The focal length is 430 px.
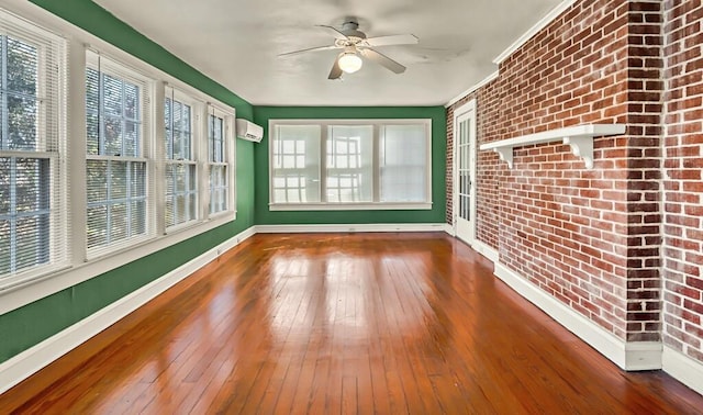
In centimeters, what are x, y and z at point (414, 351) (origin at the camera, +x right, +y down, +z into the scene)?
(42, 96, 284)

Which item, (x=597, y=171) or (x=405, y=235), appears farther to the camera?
(x=405, y=235)

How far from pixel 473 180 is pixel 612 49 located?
3.94m

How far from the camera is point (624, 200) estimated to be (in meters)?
2.60

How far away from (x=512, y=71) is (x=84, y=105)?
3952 millimetres

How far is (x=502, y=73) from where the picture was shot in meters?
4.82

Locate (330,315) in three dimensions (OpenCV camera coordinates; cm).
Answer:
(-18, 90, 356)

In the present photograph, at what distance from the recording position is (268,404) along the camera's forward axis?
7.18ft

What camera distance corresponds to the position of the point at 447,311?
3.67 metres

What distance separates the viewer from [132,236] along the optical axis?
3861 millimetres

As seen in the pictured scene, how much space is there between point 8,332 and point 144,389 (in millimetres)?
849

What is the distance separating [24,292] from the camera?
251 cm

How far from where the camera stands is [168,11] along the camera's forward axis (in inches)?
135

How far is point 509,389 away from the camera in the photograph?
2.35 meters

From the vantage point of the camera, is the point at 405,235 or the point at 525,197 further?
the point at 405,235

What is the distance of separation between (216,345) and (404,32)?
123 inches

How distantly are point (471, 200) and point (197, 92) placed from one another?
429cm

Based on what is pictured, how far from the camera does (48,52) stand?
277 centimetres

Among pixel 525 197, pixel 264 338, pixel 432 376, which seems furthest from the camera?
pixel 525 197

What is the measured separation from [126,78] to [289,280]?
2529mm

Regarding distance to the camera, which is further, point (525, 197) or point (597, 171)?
point (525, 197)

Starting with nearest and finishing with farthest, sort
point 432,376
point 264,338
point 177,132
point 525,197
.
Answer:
point 432,376 < point 264,338 < point 525,197 < point 177,132

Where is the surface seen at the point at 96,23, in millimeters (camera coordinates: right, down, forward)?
(-1943, -1399, 3250)
